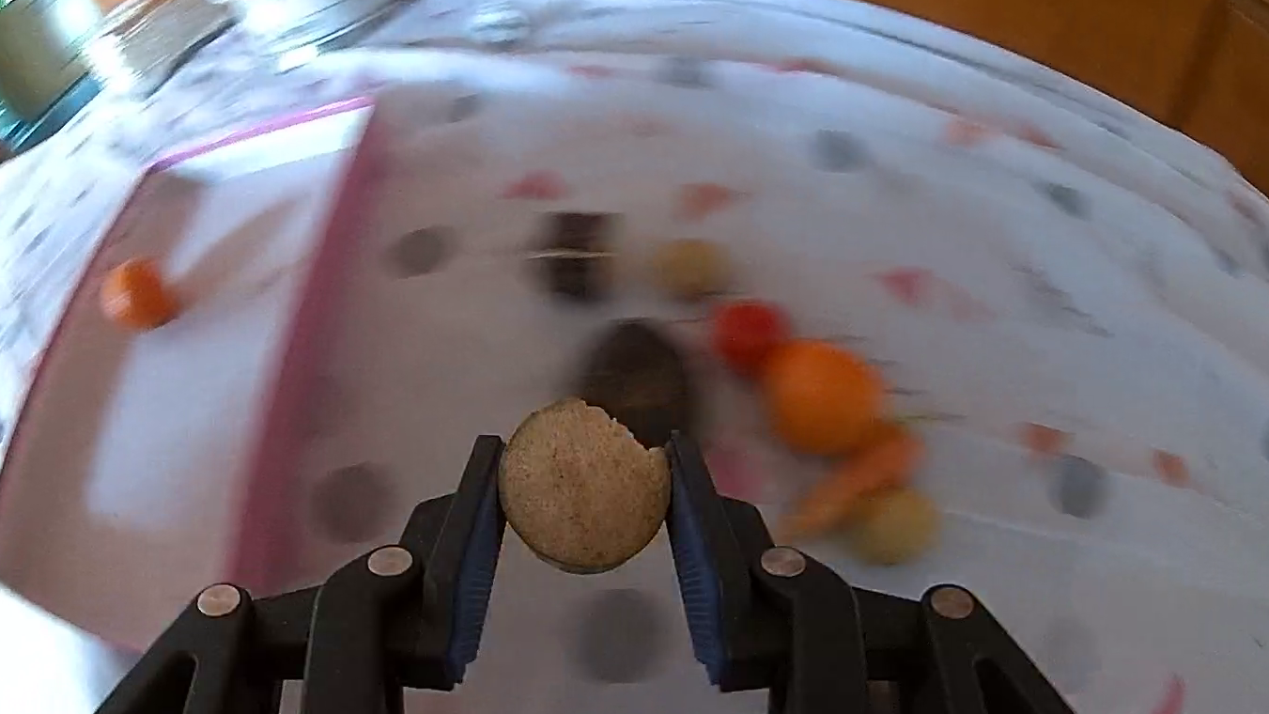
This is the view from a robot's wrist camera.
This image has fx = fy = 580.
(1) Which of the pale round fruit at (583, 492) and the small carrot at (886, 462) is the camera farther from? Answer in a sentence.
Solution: When the pale round fruit at (583, 492) and the small carrot at (886, 462) are compared by camera distance, the farther is the small carrot.
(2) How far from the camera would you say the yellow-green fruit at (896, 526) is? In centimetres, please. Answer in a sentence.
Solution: The distance between the lens and the yellow-green fruit at (896, 526) is 15 centimetres.
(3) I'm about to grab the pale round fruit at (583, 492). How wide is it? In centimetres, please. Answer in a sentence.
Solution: The true width of the pale round fruit at (583, 492) is 3 centimetres.
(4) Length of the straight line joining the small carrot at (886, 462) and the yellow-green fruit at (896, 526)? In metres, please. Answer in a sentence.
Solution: The small carrot at (886, 462) and the yellow-green fruit at (896, 526) are 0.02 metres apart.
